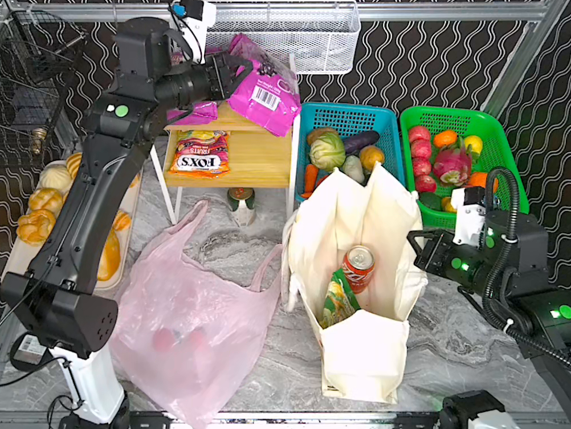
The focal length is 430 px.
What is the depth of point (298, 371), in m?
0.838
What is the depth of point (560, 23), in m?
0.937
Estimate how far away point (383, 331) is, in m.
0.608
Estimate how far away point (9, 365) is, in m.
0.834
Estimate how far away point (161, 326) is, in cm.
88.6
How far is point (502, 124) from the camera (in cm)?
113.7
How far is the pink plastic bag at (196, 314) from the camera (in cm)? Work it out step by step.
True size ≈ 29.9 cm
Opposite edges: (132, 278), (259, 350)
Size in pixels = √((259 - 132)² + (350 - 278)²) = 146 px
Depth = focal length · true size / size in pixels = 430 · 29.9 / 146 = 88.1 cm
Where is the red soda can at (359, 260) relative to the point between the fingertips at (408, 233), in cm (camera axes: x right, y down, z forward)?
-5.0, 7.1, 13.2
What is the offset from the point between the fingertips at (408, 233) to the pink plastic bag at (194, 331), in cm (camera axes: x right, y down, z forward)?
-38.6, 22.1, 15.3
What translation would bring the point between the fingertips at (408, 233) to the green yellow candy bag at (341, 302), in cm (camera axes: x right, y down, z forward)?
-9.5, 14.3, 9.4
